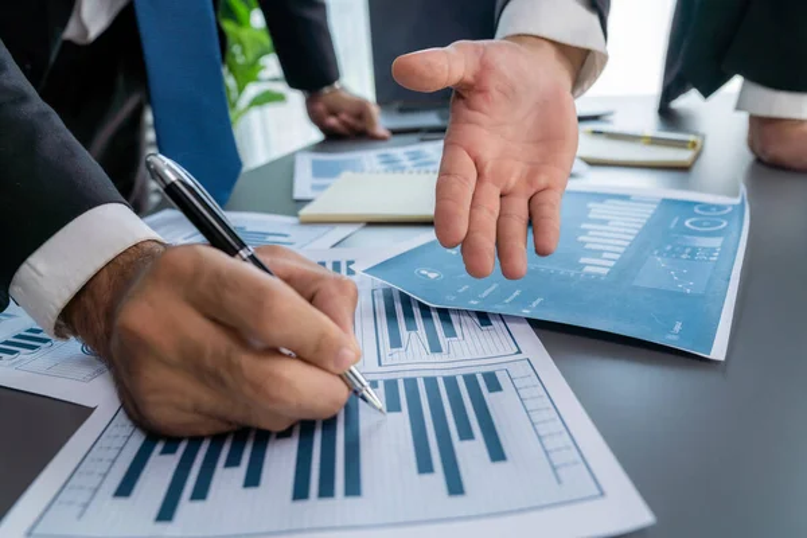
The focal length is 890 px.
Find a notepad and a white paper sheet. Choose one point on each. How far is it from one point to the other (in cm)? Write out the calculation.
Notepad: at (375, 199), depth ≈ 72.8 cm
White paper sheet: at (253, 229), depth ≈ 69.6 cm
Gap across the image ≈ 9.9 cm
Depth gap = 72.8 − 69.6 = 3.2 cm
Total distance = √(gap across the image² + depth gap²) = √(9.9² + 3.2²) = 10.4 cm
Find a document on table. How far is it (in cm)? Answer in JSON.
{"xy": [607, 271], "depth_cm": 55.3}
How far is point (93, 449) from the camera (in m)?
0.417
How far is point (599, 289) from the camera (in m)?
0.529
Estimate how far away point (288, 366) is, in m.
0.406
